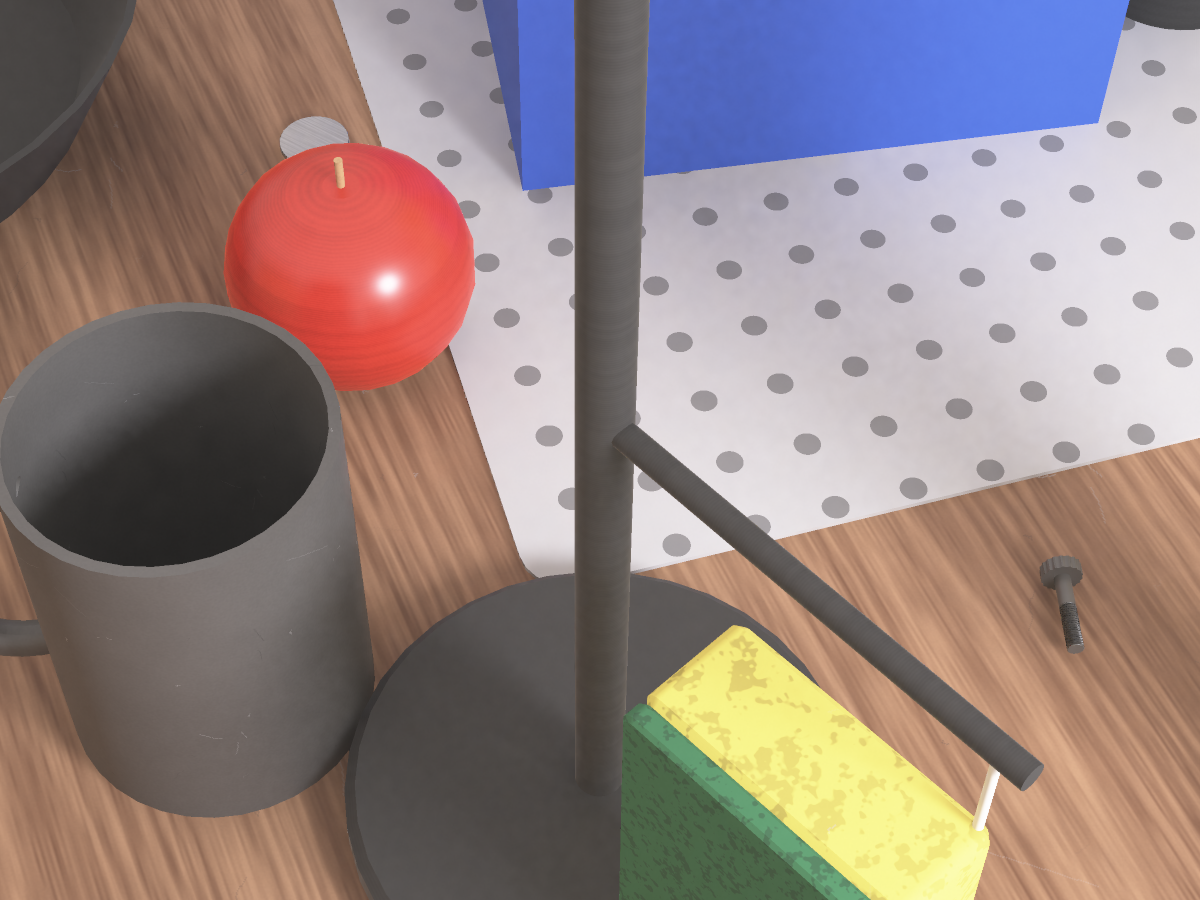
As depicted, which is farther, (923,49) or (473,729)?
(923,49)

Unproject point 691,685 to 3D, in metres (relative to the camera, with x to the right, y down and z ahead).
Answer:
(0.019, 0.049, 0.463)

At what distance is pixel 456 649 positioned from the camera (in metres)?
0.614

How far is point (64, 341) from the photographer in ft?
1.806

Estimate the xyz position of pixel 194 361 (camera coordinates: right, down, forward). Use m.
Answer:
(-0.105, -0.023, 0.572)

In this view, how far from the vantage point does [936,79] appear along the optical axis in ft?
2.403

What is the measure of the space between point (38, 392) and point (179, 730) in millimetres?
92

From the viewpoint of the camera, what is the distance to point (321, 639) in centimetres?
56.1

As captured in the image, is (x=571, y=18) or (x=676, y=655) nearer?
(x=676, y=655)

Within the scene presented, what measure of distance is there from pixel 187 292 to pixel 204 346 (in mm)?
151

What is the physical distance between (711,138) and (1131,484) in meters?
0.181

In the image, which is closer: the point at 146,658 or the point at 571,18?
the point at 146,658

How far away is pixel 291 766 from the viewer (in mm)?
589

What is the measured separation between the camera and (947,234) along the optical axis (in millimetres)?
729

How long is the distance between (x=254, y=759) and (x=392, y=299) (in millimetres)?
142

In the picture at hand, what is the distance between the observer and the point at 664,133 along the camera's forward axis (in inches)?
28.76

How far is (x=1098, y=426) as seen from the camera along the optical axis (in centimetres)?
68.0
